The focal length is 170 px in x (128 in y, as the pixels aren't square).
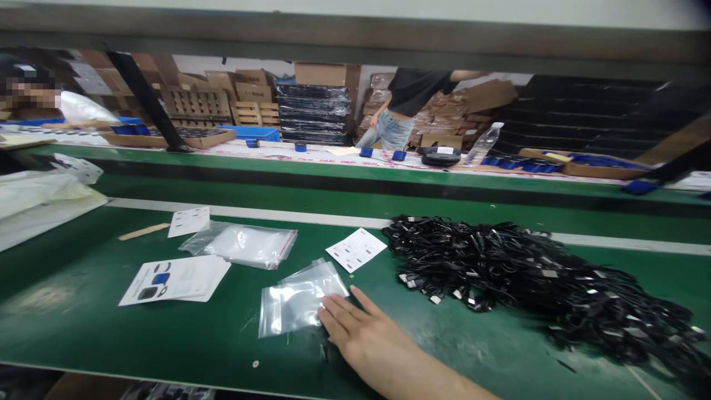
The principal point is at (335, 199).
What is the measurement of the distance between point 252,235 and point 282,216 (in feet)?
0.301

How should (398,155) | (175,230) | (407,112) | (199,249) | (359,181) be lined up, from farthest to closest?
1. (407,112)
2. (398,155)
3. (359,181)
4. (175,230)
5. (199,249)

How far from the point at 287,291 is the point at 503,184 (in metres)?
0.845

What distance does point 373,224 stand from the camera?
413mm

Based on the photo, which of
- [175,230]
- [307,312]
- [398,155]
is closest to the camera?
[307,312]

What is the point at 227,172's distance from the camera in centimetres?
61.7

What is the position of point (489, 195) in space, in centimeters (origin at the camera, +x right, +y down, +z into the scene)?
(50.9, -1.8, 57.5)

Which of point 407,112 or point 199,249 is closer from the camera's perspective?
point 199,249

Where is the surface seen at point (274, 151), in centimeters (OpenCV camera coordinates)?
(-30.3, -32.2, 86.5)

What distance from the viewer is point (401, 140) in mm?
1415

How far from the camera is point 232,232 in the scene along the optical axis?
352mm

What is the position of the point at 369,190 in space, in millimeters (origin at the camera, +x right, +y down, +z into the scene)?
(110, -39, 567)

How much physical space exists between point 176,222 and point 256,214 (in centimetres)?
17.2

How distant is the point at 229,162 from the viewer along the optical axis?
0.696 m

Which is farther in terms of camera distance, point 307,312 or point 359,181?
point 359,181

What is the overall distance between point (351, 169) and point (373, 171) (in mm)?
89

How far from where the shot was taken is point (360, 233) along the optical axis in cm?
37.4

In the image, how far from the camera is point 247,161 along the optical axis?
71.9 cm

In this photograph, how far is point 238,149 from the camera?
86.0 centimetres

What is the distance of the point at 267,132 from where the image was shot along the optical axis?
55.98 inches

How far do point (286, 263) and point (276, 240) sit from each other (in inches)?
2.48

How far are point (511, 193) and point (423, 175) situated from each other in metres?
0.290
